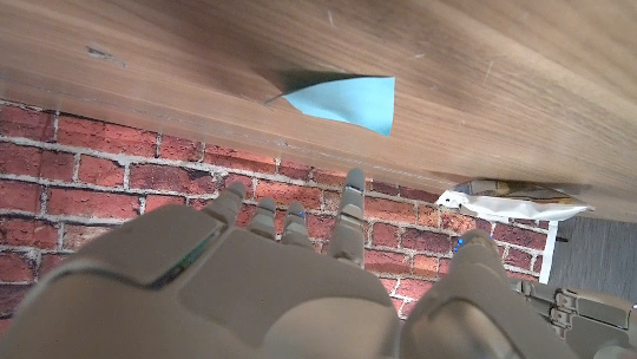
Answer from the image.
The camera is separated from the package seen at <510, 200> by 0.345 m.
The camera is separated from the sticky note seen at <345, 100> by 0.170 m.
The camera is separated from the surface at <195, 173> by 0.666 m.
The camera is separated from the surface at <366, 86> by 0.144 m.
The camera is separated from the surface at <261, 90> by 0.189 m.
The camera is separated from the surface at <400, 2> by 0.083 m.
